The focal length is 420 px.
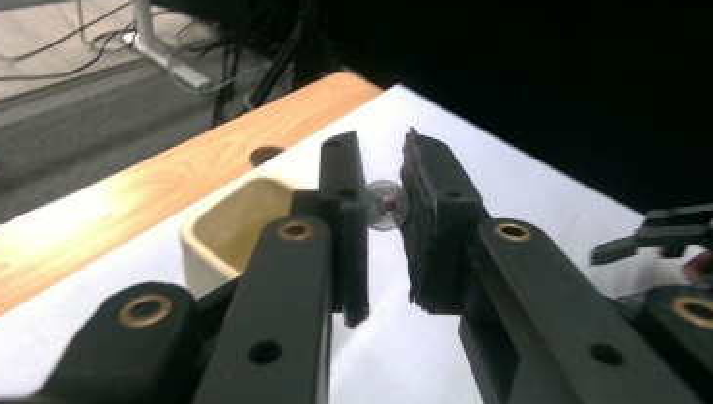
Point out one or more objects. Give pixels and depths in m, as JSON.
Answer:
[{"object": "stick", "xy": [387, 205], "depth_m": 0.108}, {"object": "cream cup", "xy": [232, 229], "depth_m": 0.289}]

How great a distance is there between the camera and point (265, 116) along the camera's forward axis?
0.55 metres

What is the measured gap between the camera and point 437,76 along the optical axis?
1.32m

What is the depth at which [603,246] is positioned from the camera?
38.0cm

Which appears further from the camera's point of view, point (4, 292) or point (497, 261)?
point (4, 292)

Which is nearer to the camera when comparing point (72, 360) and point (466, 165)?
point (72, 360)

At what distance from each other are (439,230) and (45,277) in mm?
362

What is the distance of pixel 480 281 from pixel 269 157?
1.414ft

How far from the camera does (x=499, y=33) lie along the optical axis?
1145 millimetres

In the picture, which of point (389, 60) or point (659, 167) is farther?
point (389, 60)

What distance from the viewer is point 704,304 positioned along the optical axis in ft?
0.22

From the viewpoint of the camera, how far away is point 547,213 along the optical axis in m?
0.48

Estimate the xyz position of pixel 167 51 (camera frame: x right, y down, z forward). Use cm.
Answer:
(-80.2, -63.9, 176.9)

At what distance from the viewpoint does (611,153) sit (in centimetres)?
107.1

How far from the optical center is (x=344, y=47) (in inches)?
60.33

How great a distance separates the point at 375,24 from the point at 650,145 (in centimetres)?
88.1

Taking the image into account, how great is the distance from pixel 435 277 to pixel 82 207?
0.40 meters

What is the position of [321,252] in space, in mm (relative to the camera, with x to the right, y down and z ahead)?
(-6, 9, 75)
